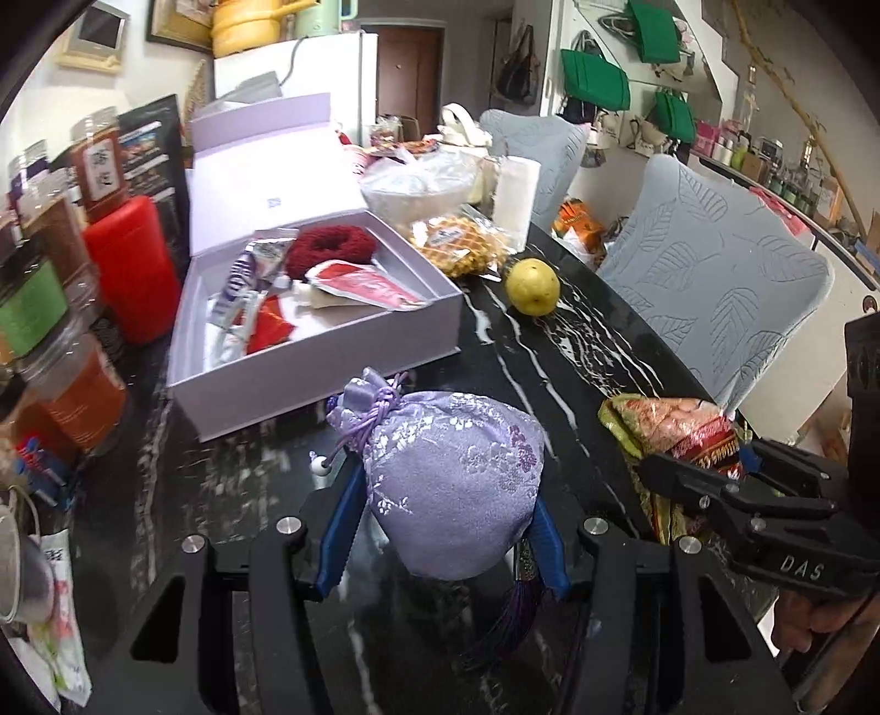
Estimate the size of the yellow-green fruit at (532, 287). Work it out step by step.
Physical span ~ 5.7 cm
Opposite edges: (519, 261), (546, 314)
Span in the image = sqrt((546 - 519)**2 + (314 - 261)**2) = 59 px
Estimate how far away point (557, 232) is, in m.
1.790
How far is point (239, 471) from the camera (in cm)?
19.3
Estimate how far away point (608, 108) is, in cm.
129.8
